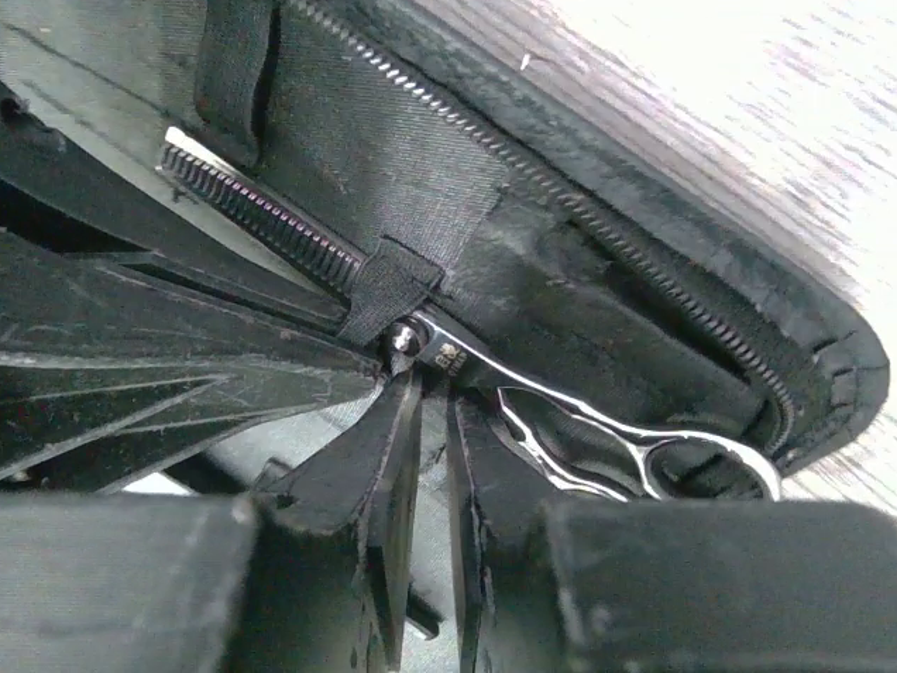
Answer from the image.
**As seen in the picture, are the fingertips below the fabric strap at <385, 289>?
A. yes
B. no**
A. yes

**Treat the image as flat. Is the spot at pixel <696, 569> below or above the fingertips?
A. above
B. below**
B. below

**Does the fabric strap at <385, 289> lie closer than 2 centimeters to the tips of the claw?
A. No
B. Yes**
A. No

